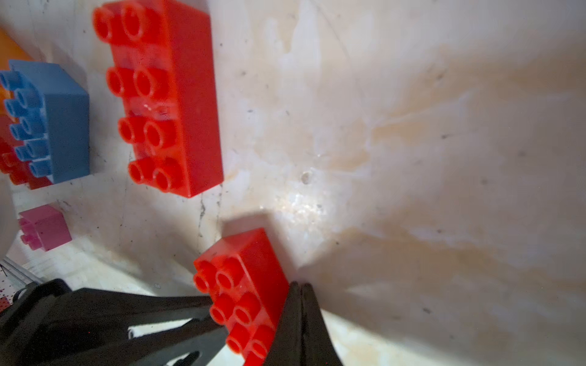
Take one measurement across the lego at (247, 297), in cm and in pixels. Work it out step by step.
Actual size ~ 3.9 cm
Edges: (211, 315), (286, 280)
Apparent size = sqrt((286 - 211)**2 + (315 - 280)**2) = 83 px
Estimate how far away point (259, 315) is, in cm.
9.0
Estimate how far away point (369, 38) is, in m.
0.061
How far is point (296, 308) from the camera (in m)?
0.080
